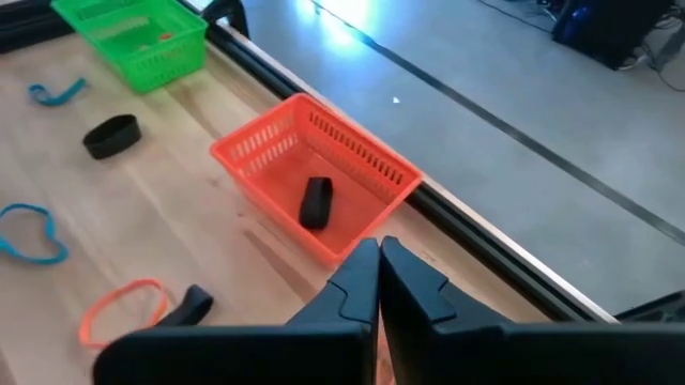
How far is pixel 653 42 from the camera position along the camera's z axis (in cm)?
224.0

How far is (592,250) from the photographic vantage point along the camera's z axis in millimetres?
1366

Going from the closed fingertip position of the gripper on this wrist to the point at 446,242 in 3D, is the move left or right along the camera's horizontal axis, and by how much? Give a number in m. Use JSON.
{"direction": "right", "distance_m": 0.082}

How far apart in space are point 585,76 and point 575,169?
2.774 feet

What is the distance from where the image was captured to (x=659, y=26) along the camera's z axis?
2.191 m

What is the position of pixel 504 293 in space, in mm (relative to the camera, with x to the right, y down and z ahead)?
(136, 88, 303)

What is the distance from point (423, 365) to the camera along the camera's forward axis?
6.3cm

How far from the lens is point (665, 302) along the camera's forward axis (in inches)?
12.02

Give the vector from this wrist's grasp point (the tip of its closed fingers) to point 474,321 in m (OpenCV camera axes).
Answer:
(0.011, 0.003, -0.051)

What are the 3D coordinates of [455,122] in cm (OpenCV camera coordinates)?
(53.3, -35.4, 173.9)

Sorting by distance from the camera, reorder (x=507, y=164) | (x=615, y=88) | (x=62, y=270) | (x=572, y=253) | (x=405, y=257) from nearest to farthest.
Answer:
1. (x=405, y=257)
2. (x=62, y=270)
3. (x=572, y=253)
4. (x=507, y=164)
5. (x=615, y=88)

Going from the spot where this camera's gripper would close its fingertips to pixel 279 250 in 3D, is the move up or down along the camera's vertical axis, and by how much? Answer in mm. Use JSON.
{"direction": "down", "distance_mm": 32}

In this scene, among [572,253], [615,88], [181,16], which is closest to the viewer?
[181,16]

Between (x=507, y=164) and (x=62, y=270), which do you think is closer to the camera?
(x=62, y=270)

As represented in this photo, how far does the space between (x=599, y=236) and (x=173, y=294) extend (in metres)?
1.632

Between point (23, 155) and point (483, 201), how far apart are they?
1.433 metres

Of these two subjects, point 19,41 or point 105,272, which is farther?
point 19,41

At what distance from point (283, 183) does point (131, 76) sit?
0.212 m

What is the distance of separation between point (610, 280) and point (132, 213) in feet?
5.144

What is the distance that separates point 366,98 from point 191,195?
1.550 m

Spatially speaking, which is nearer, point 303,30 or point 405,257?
point 405,257

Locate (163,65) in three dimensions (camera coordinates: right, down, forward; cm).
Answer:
(-21.4, -14.7, 39.7)

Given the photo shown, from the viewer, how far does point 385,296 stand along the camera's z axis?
0.086 m

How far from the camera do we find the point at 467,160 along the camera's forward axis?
62.70 inches

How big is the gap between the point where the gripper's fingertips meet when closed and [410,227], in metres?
0.231

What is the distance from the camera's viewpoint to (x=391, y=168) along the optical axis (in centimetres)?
31.5

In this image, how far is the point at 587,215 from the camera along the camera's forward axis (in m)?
1.469
